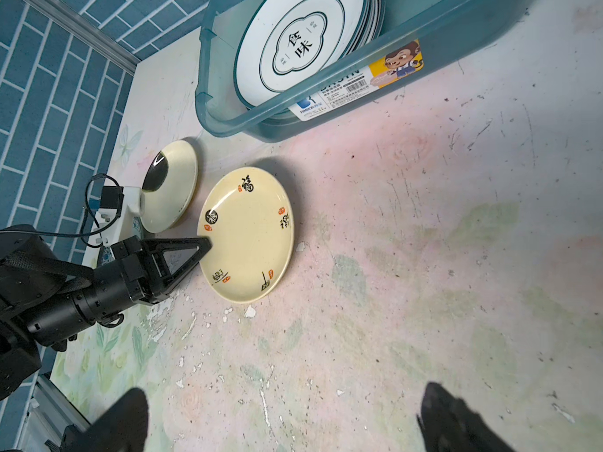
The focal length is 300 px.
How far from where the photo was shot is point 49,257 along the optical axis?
10.64 inches

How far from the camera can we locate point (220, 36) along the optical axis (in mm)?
407

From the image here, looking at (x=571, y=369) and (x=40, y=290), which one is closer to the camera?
(x=571, y=369)

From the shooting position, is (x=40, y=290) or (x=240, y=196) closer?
(x=40, y=290)

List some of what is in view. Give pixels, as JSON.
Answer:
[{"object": "plastic bin", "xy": [467, 22]}]

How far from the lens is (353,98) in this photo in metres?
0.31

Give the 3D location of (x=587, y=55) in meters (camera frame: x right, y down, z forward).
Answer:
(0.210, -0.119, 0.241)

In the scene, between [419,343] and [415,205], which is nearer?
[419,343]

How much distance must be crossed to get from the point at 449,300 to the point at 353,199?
0.12m

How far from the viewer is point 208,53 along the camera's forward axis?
15.28 inches

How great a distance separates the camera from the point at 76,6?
1.992 feet

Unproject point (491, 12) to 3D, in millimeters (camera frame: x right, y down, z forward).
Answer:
(143, -152, 241)

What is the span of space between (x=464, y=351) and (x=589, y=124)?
0.17m

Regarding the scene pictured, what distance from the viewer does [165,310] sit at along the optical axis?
428mm

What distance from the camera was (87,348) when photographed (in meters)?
0.52

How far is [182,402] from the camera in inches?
14.51

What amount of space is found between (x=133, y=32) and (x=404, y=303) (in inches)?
30.86

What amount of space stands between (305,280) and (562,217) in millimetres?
209
